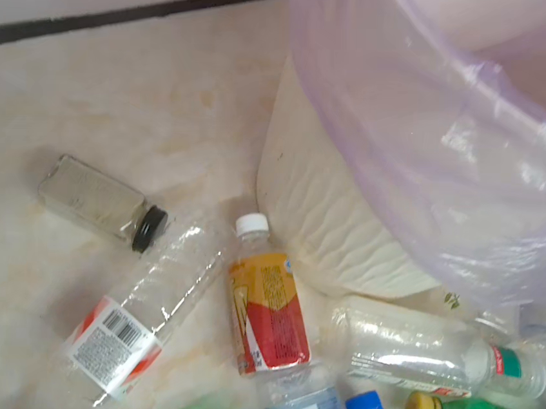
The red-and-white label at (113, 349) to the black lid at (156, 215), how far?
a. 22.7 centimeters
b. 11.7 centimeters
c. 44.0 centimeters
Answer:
b
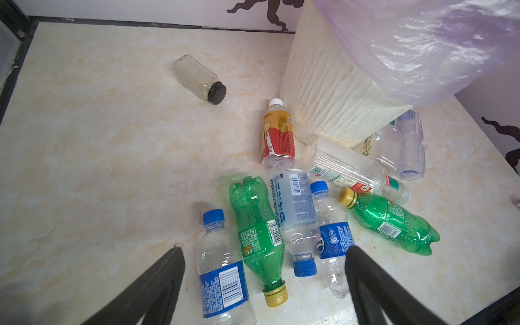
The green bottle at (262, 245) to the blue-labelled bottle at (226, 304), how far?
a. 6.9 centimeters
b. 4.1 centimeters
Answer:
a
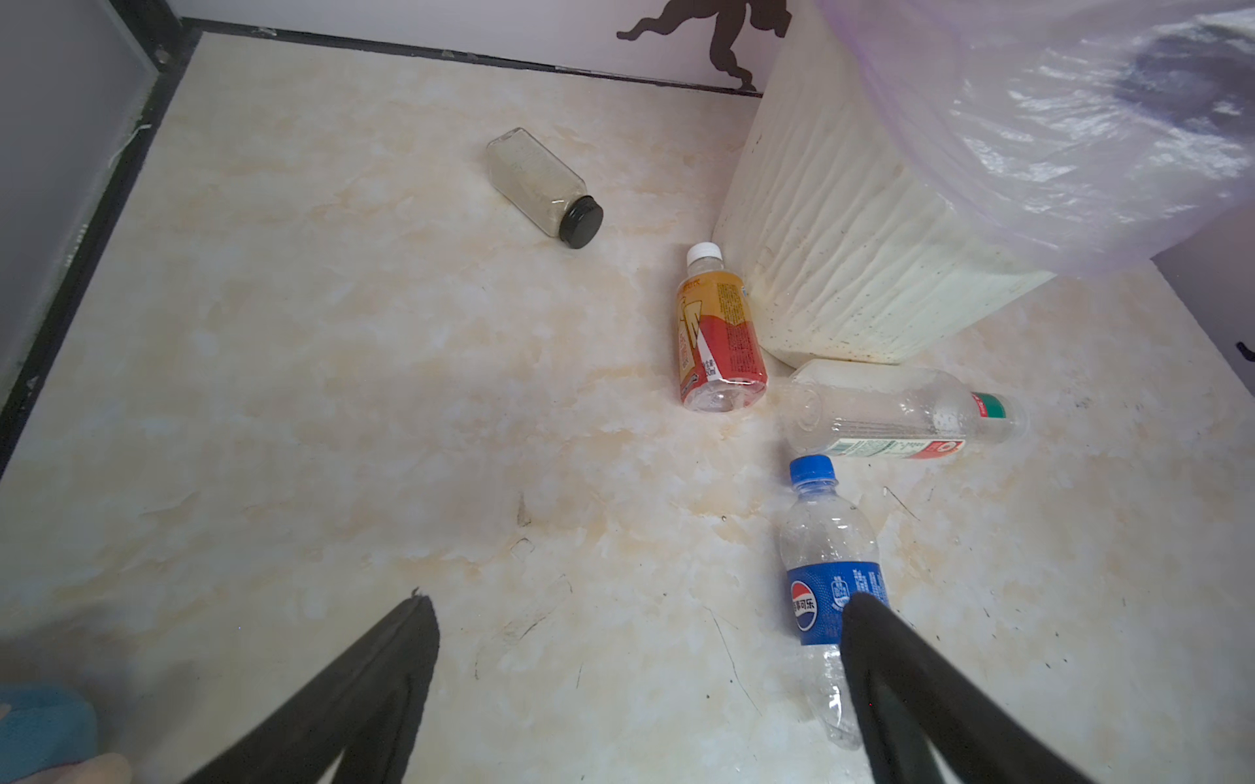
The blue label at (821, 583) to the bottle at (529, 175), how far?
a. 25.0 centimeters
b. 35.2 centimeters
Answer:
b
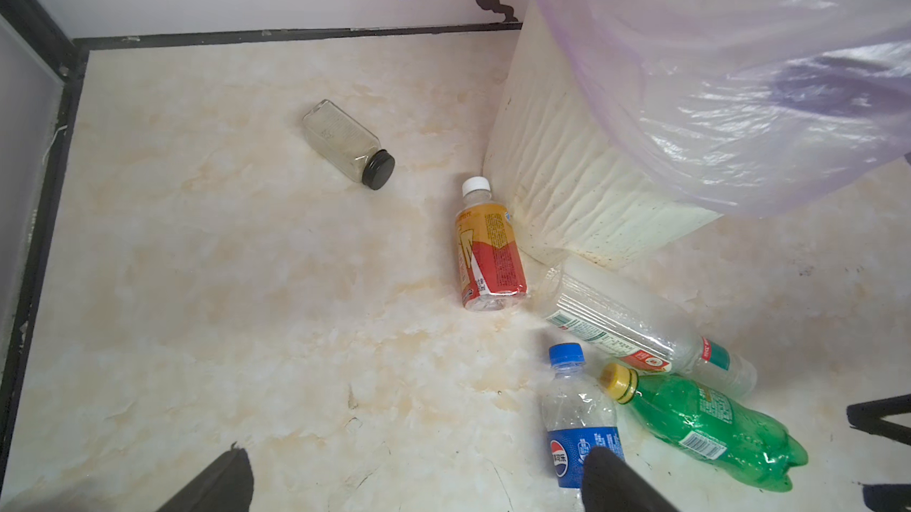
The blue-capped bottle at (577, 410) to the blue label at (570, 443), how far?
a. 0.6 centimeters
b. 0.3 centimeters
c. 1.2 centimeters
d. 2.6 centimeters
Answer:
d
